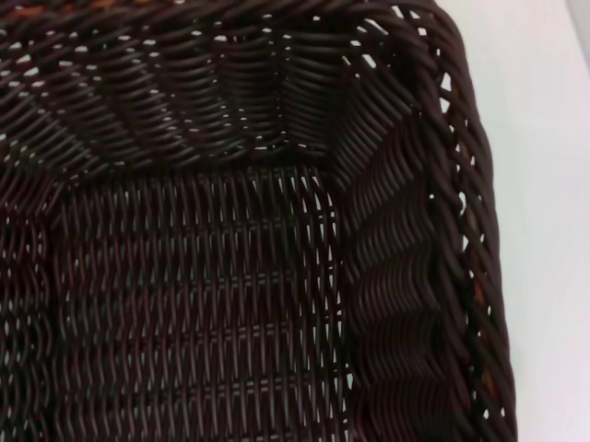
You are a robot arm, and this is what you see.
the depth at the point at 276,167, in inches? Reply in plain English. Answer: The distance from the camera to the point at 276,167 is 13.0 in.
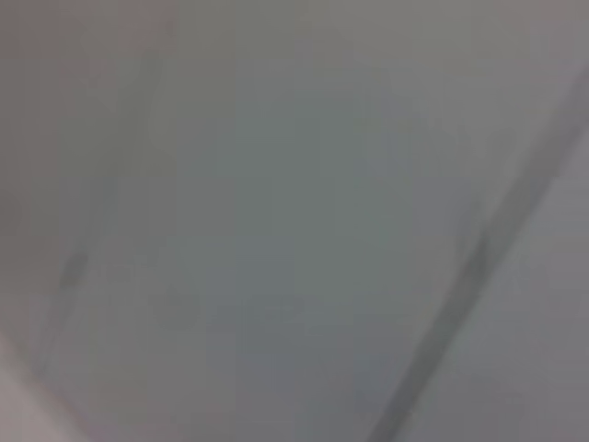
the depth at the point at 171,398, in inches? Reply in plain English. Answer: The distance from the camera to the point at 171,398 is 21.0 in.
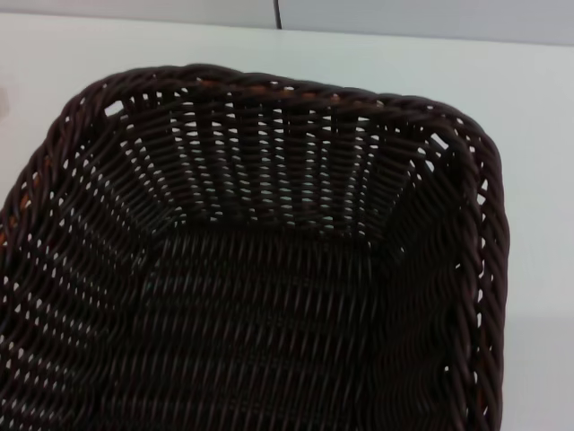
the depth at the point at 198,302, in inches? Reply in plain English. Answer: The distance from the camera to the point at 198,302 is 11.9 in.
